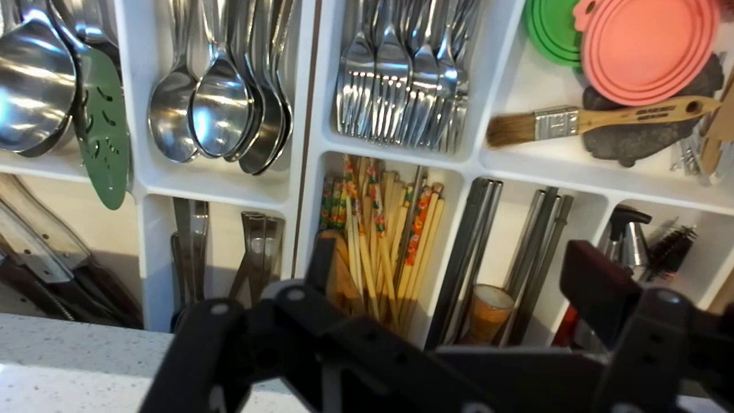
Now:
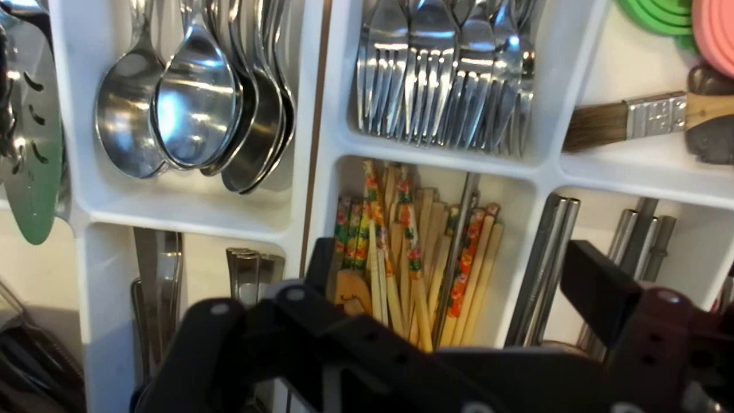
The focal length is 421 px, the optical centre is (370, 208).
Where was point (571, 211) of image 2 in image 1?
[496, 191]
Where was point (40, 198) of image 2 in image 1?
[114, 178]
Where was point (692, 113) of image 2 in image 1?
[582, 123]
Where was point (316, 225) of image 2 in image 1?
[307, 200]
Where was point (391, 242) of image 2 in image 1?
[363, 210]
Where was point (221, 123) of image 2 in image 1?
[239, 126]
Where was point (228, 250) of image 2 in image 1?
[242, 213]
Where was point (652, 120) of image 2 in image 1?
[553, 127]
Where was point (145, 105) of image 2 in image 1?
[184, 112]
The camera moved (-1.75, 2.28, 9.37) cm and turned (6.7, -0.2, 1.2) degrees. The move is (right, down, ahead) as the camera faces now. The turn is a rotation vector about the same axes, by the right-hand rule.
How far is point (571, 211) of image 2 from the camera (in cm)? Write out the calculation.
Match in image 1: (496, 191)
Lens distortion: small
Corrected for the turn = (496, 191) rotated by (-6.7, 0.2, -1.2) degrees = (498, 238)
Shift in x = 498 - 571 = -73 px
Pixels from centre = 498 - 370 = 128 px
Depth = (focal length * move right - pixels from centre * move ahead) / shift = (421 * (-1.75) - 128 * 9.37) / (-73) = (-736.75 - 1199.36) / (-73) = -1936.11 / (-73) = 26.5 cm
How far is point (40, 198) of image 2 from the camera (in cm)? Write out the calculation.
Match in image 1: (114, 178)
Lens distortion: small
Corrected for the turn = (114, 178) rotated by (-6.7, 0.2, -1.2) degrees = (116, 233)
Shift in x = 116 - 40 = 76 px
Pixels from centre = 116 - 370 = -254 px
Depth = (focal length * move right - pixels from centre * move ahead) / shift = (421 * (-1.75) - (-254) * 9.37) / 76 = (-736.75 - (-2379.98)) / 76 = 1643.23 / 76 = 21.6 cm
